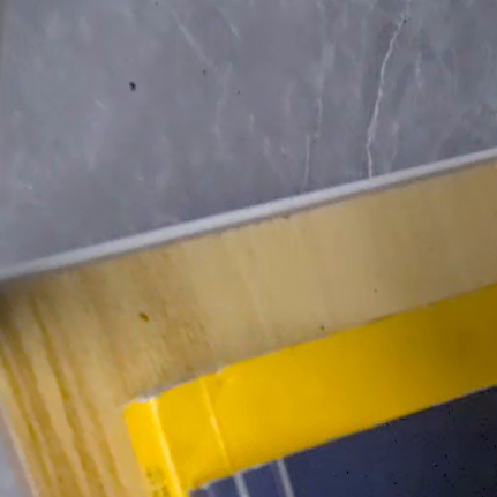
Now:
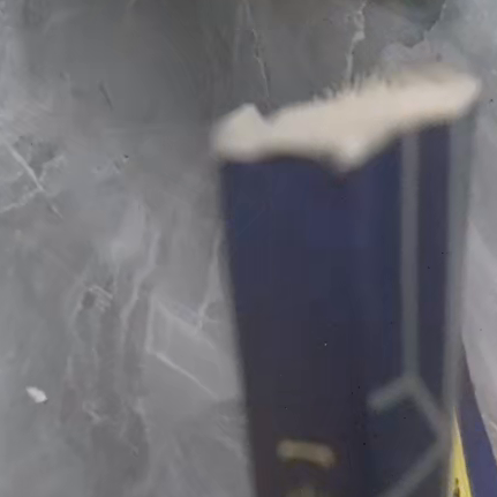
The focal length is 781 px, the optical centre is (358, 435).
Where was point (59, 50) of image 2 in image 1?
out of view
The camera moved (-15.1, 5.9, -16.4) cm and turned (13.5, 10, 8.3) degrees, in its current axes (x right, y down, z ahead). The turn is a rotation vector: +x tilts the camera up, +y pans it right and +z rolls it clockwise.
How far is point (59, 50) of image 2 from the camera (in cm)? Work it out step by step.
In image 1: out of view, so can't triangulate
Depth ~ 20.2 cm
